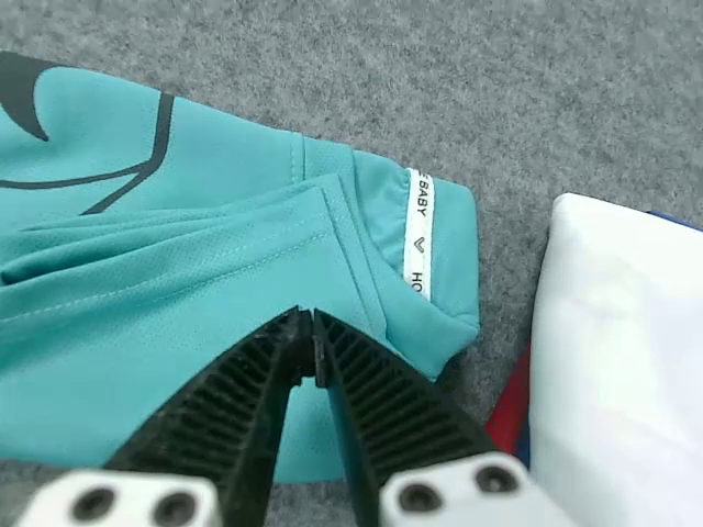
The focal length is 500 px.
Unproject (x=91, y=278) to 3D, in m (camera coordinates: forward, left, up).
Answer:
(0.150, 0.076, -0.006)

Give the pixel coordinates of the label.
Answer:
(417, 235)

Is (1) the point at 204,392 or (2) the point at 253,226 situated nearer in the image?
(1) the point at 204,392

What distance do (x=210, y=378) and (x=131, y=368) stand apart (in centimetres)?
6.1

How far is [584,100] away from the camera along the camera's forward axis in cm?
24.3

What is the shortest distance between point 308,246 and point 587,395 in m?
0.096

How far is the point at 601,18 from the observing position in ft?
0.843

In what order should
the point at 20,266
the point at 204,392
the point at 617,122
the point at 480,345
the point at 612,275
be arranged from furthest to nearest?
the point at 617,122
the point at 480,345
the point at 612,275
the point at 20,266
the point at 204,392

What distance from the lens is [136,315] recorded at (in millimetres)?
155

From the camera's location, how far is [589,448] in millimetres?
135

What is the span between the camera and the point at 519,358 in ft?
0.672

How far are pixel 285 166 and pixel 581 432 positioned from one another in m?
0.125

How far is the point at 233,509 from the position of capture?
7.8 cm

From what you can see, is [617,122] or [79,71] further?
[617,122]

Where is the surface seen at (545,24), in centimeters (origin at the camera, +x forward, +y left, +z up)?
(24.6, -9.9, 11.4)

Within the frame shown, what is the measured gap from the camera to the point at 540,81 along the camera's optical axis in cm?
23.9

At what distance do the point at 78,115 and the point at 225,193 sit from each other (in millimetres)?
53

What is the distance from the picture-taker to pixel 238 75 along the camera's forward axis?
7.74 inches
